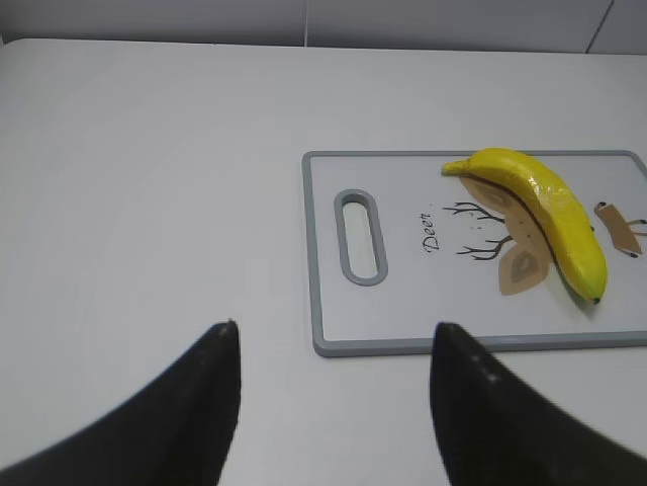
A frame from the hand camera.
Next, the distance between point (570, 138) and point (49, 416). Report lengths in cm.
Approx. 55.5 centimetres.
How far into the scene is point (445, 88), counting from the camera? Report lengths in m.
Approx. 0.612 metres.
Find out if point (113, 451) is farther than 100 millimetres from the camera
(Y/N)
N.
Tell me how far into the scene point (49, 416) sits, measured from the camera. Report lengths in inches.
Approx. 13.2 inches.
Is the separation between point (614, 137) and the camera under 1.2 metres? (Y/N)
Y.
